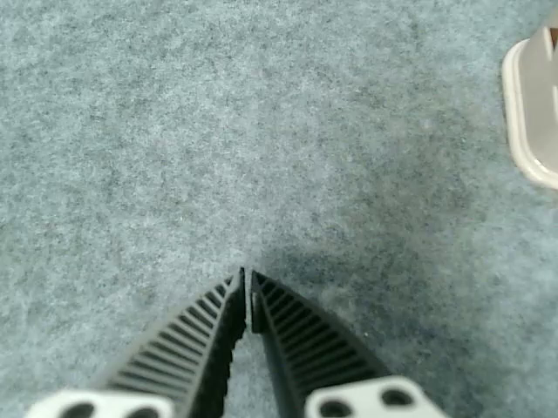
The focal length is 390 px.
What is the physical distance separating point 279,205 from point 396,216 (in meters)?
0.049

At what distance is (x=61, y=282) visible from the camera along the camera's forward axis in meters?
0.160

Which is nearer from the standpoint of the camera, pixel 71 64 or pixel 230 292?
pixel 230 292

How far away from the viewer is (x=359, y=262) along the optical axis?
0.159m

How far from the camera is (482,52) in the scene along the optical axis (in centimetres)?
18.4

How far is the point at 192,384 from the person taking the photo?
8.2 cm

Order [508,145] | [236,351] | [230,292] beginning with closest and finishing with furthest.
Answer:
1. [230,292]
2. [236,351]
3. [508,145]

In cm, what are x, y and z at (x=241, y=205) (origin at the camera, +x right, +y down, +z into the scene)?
(-1.5, -0.2, 16.6)

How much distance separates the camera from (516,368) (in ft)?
0.479

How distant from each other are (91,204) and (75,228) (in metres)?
0.012

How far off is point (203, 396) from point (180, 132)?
12.3 cm

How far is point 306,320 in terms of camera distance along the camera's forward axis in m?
0.102

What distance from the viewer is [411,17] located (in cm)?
19.1

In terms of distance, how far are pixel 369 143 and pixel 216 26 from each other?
94 mm

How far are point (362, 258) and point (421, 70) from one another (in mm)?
93

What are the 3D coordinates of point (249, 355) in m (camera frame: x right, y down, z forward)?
(-0.010, 0.055, 0.149)

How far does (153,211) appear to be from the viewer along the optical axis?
16.7cm

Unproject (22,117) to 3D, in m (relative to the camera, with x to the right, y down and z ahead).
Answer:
(-0.118, -0.042, 0.182)

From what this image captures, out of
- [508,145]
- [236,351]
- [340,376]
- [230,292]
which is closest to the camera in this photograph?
[340,376]

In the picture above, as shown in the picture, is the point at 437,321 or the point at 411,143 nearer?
the point at 437,321

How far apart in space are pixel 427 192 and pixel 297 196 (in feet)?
0.180

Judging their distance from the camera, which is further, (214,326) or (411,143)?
(411,143)

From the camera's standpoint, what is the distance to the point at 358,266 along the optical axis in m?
0.158
